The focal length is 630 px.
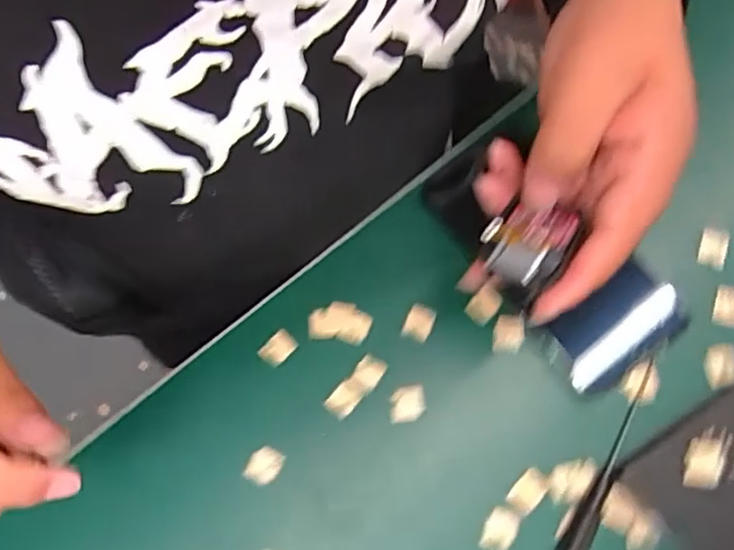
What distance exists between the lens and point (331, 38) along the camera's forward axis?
0.28m

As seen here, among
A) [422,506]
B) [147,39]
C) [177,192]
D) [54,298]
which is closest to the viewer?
[147,39]

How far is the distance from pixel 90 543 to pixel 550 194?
1.220 feet

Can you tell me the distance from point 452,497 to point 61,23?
321 millimetres

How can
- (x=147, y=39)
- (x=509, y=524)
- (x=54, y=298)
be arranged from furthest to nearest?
(x=54, y=298) > (x=509, y=524) > (x=147, y=39)

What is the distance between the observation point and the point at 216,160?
30.1cm

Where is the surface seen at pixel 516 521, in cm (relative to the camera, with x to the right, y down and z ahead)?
(8.3, 13.7, 34.9)

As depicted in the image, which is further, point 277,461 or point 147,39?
point 277,461

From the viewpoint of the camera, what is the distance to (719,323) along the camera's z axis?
1.232ft

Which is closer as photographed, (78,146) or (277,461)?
(78,146)

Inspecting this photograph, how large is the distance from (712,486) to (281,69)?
12.19 inches

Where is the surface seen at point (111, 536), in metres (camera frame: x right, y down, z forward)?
(-0.172, 0.176, 0.422)

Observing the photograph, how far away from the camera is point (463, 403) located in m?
0.40

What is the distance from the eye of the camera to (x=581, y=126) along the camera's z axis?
0.820ft

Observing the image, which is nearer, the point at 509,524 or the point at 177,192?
the point at 177,192

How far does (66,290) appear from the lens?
1.595 ft

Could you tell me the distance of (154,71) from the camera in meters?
0.24

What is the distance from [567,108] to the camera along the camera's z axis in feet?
0.83

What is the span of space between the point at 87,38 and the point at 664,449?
0.34 m

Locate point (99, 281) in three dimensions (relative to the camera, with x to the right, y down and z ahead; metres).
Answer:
(-0.199, 0.005, 0.465)

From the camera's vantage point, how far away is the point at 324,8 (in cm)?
25.8

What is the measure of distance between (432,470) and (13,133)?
11.61 inches

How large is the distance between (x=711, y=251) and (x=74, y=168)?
0.36 metres
